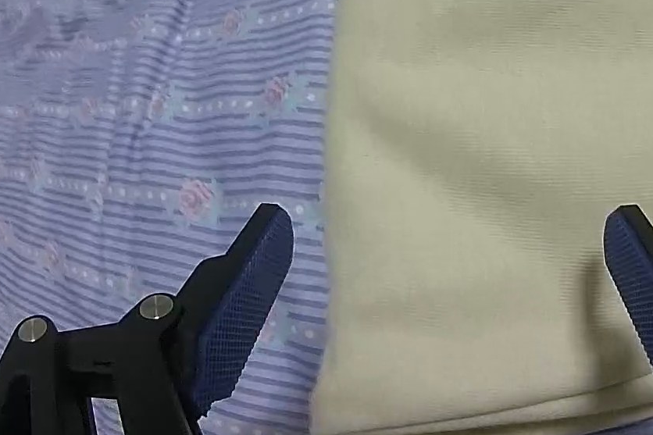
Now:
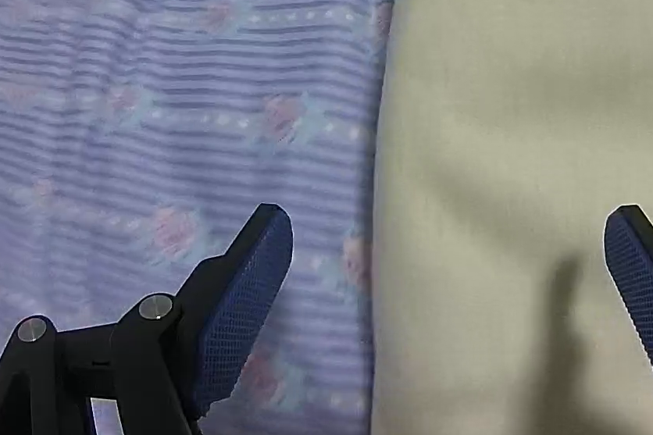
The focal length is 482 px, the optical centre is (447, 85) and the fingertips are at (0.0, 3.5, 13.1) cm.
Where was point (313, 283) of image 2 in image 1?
[296, 227]
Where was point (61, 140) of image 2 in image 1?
[115, 138]
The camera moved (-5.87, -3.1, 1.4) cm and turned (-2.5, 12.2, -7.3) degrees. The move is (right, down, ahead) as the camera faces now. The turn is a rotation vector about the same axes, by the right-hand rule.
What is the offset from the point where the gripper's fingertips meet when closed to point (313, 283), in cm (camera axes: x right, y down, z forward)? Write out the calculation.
Match in image 1: (296, 227)
Lens distortion: noticeable, but triangulation still works here
With the camera's turn undone = (296, 227) rotated by (2.5, -12.2, 7.3) degrees = (158, 189)
Shift in x = 158 - 313 = -155 px
Pixels from centre = 158 - 447 = -289 px
Depth = (focal length * move right - pixels from centre * move ahead) / shift = (482 * (-5.87) - (-289) * 1.4) / (-155) = (-2829.34 - (-404.6)) / (-155) = -2424.74 / (-155) = 15.6 cm
Right of the camera ≈ -4.8 cm
Down from the camera ≈ 7.0 cm
Offset = (right, down, depth) - fingertips = (-4.8, 7.0, 15.6) - (0.0, 3.5, 13.1) = (-4.8, 3.5, 2.5) cm
Between the fingers? no
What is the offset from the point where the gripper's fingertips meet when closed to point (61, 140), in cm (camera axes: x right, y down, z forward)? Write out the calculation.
Match in image 1: (115, 138)
Lens distortion: noticeable, but triangulation still works here
With the camera's turn undone = (115, 138) rotated by (2.5, -12.2, 7.3) degrees = (-68, 67)
Shift in x = -68 - 61 = -129 px
Pixels from centre = -68 - 447 = -515 px
Depth = (focal length * move right - pixels from centre * move ahead) / shift = (482 * (-5.87) - (-515) * 1.4) / (-129) = (-2829.34 - (-721)) / (-129) = -2108.34 / (-129) = 16.3 cm
Right of the camera ≈ -17.3 cm
Down from the camera ≈ 2.5 cm
Offset = (right, down, depth) - fingertips = (-17.3, 2.5, 16.3) - (0.0, 3.5, 13.1) = (-17.3, -1.0, 3.2) cm
Between the fingers? no
